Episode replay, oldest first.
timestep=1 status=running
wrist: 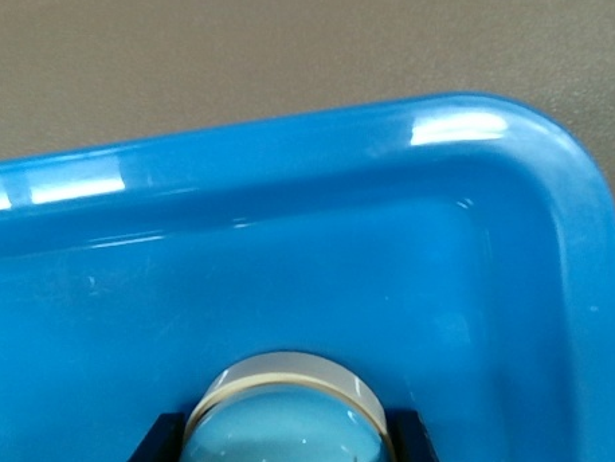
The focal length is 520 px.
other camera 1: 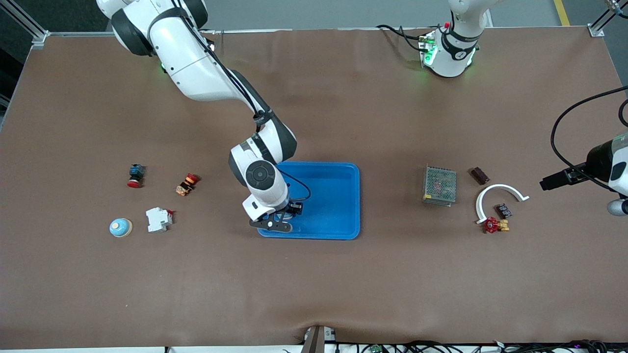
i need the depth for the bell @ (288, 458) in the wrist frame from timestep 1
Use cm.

12.1 cm

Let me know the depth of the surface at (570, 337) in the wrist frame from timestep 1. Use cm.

11.8 cm

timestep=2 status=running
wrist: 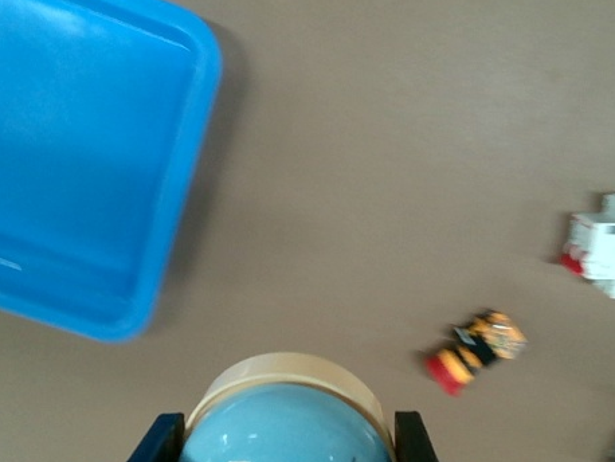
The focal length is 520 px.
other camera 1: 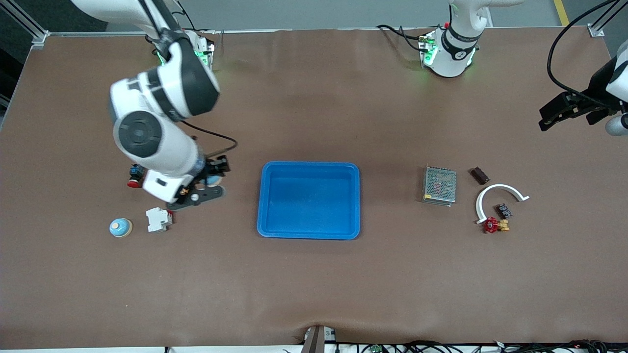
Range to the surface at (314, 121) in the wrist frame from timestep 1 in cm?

11.6 cm

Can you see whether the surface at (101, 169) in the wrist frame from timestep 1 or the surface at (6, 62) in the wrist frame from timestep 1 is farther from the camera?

the surface at (6, 62) in the wrist frame from timestep 1

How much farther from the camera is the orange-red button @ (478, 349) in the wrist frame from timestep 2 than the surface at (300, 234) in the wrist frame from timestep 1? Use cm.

26.5 cm

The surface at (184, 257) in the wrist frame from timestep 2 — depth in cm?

43.4 cm

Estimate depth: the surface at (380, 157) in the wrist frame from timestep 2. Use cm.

40.5 cm

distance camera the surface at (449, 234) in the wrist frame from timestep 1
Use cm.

14.6 cm

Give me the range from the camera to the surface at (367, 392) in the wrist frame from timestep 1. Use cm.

14.6 cm

